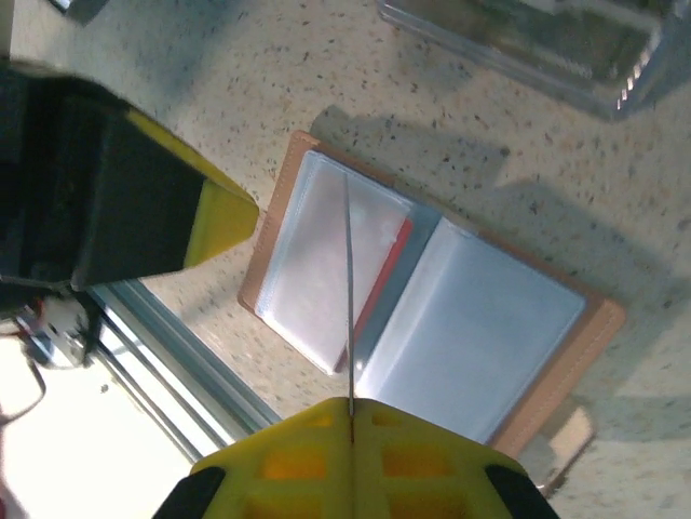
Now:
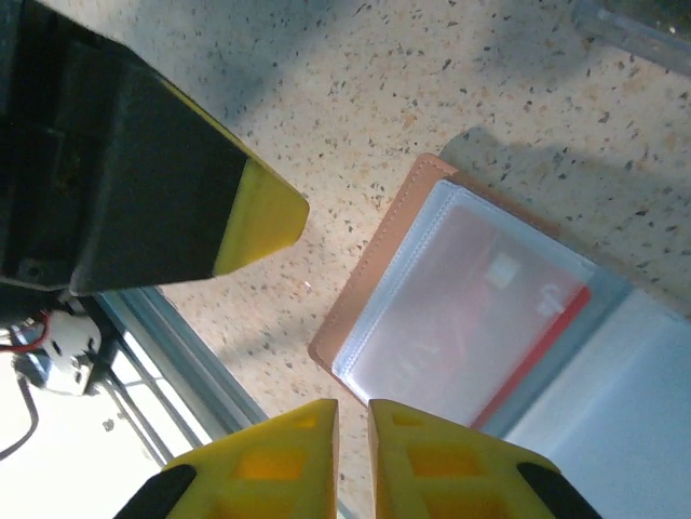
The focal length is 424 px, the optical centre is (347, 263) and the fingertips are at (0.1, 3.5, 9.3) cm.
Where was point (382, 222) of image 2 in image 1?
[275, 189]
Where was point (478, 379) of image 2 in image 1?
[350, 302]
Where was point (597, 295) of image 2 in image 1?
[416, 226]
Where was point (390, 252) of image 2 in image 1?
[282, 212]
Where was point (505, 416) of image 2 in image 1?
[372, 329]
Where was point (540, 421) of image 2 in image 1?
[395, 329]
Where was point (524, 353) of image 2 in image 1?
[376, 277]
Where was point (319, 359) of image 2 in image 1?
[246, 305]
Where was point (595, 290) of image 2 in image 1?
[413, 222]
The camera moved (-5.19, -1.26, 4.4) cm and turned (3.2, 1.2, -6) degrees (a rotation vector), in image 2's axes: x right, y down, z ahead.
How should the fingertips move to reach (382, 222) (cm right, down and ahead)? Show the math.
Same point in image 1: (275, 189)
Lens distortion: small
With the camera's turn undone = (275, 189) rotated by (-3.2, -1.2, 6) degrees = (273, 205)
Parallax in x = 273 - 382 = -109 px
Pixels from centre = 273 - 347 = -74 px
Depth = (focal length * move right - pixels from centre * move ahead) / parallax = (424 * (-5.19) - (-74) * 4.4) / (-109) = (-2200.56 - (-325.6)) / (-109) = -1874.96 / (-109) = 17.2 cm
Right of the camera = (x - centre x) * depth / focal length = (382 - 347) * 17.2 / 424 = 1.4 cm
Down from the camera = (y - centre y) * depth / focal length = (222 - 263) * 17.2 / 424 = -1.7 cm
Offset = (right, down, depth) - fingertips = (1.4, -1.7, 17.2) - (0.1, 3.5, 9.3) = (1.3, -5.2, 7.9) cm
Would closing now pinch that exact spot? no
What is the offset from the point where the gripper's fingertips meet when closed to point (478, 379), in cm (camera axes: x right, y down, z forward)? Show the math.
Same point in image 1: (350, 302)
Lens distortion: small
With the camera's turn undone = (350, 302) rotated by (-3.2, -1.2, 6) degrees = (336, 326)
Parallax in x = 336 - 478 = -142 px
Pixels from centre = 336 - 347 = -11 px
Depth = (focal length * move right - pixels from centre * move ahead) / parallax = (424 * (-5.19) - (-11) * 4.4) / (-142) = (-2200.56 - (-48.4)) / (-142) = -2152.16 / (-142) = 15.2 cm
Right of the camera = (x - centre x) * depth / focal length = (478 - 347) * 15.2 / 424 = 4.7 cm
Down from the camera = (y - centre y) * depth / focal length = (379 - 263) * 15.2 / 424 = 4.2 cm
Offset = (right, down, depth) - fingertips = (4.7, 4.2, 15.2) - (0.1, 3.5, 9.3) = (4.6, 0.7, 5.9) cm
Would closing now pinch that exact spot? no
